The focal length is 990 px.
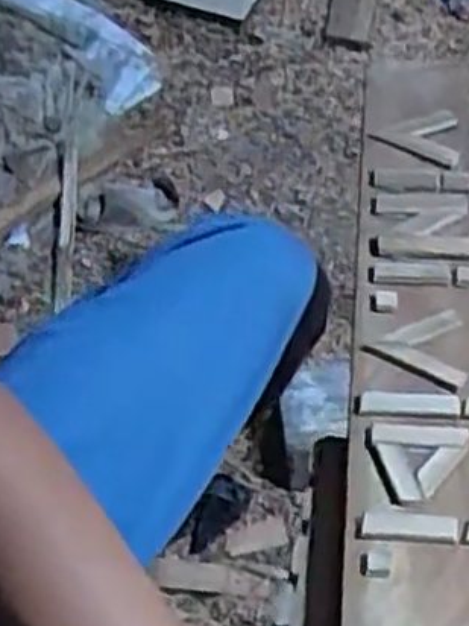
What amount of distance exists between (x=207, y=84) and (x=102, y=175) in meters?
0.233

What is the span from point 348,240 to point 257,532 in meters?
0.424

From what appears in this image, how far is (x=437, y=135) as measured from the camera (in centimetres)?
74.4

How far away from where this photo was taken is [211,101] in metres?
1.395

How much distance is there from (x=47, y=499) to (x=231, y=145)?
3.207ft

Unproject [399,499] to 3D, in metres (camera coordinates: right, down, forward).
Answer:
(0.091, 0.102, 0.537)

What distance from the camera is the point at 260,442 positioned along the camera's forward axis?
103.8cm

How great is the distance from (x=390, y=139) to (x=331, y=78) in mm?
694

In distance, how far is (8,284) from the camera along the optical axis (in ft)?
3.877

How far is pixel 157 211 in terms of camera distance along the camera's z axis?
1.242 m

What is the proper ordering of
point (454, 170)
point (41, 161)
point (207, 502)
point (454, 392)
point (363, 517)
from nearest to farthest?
point (363, 517)
point (454, 392)
point (454, 170)
point (207, 502)
point (41, 161)

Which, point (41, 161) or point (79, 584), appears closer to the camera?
point (79, 584)

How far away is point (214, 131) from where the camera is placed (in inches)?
53.09

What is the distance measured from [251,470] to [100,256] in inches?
13.21

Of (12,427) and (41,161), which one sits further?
(41,161)

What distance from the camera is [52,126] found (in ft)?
4.351

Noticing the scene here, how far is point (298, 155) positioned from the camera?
1335mm

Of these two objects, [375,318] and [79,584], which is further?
[375,318]

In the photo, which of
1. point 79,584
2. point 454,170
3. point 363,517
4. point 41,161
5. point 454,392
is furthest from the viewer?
point 41,161

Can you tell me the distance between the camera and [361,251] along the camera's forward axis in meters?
0.668

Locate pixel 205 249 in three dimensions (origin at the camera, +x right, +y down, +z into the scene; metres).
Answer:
(-0.020, -0.044, 0.692)

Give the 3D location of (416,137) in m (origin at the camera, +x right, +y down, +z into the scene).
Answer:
(0.136, -0.131, 0.736)

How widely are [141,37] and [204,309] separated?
2.933 feet
